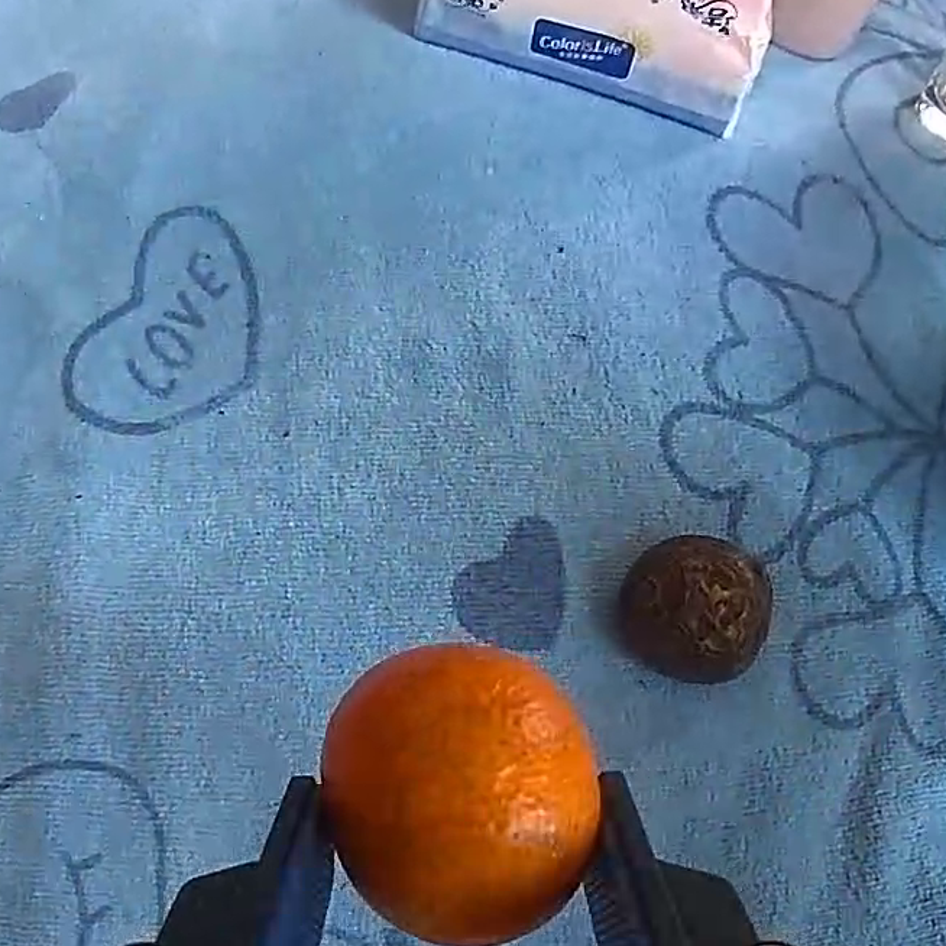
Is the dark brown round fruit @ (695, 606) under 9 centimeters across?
yes
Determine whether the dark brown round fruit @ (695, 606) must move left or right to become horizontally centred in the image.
left
